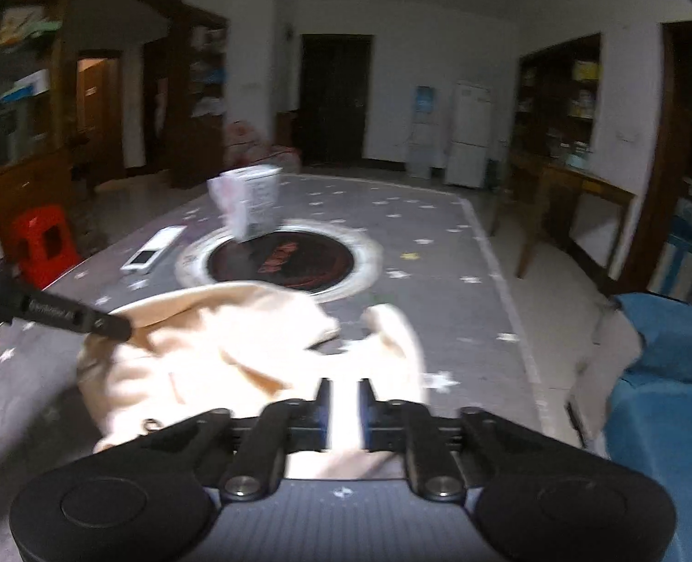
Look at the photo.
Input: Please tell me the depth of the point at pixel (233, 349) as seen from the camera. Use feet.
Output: Looks like 0.8 feet.
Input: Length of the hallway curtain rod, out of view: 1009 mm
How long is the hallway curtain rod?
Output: 1009 mm
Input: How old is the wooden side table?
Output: Can't tell from the photo
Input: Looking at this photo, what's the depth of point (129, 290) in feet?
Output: The depth is 1.3 feet.
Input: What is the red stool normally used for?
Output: Sitting on
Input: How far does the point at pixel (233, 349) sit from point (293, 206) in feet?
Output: About 1.9 feet.
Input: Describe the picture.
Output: A gripper faces a crumpled cream cloth on a dark, star-patterned table, with a red stool, shelves and a doorway in the room around it.
